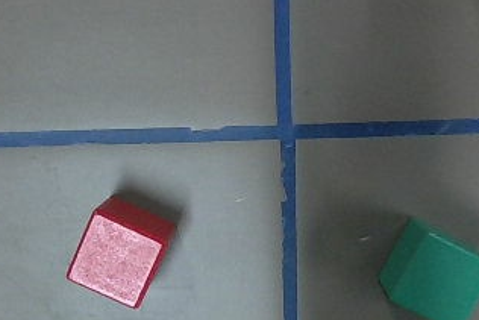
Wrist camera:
Operator: What's the distance to the green cube at [434, 275] from the camera position?
Robot: 43.0 cm
Operator: Does the red block at [120, 252] stretch wider than 2.4 cm?
Robot: yes
Operator: I'm about to grab the green cube at [434, 275]. How wide is it?
Robot: 6.2 cm
Operator: Estimate the camera's range to the red block at [120, 252].
Robot: 42.7 cm
